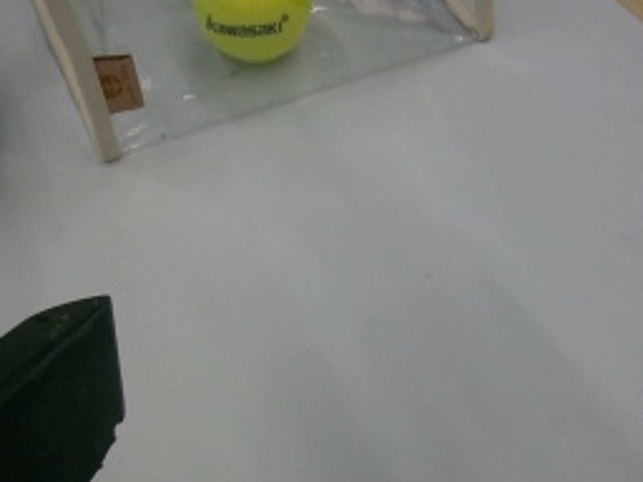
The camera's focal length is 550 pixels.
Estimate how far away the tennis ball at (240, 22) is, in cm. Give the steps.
True span: about 6.1 cm
Endpoints: (199, 22), (307, 22)
Span in the image = 307 - 199 = 108 px
Distance = focal length * true span / span in the image = 550 * 6.1 / 108 = 31.1 cm
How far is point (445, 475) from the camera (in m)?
0.220
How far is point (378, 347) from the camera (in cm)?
24.6
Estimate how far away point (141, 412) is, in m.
0.229
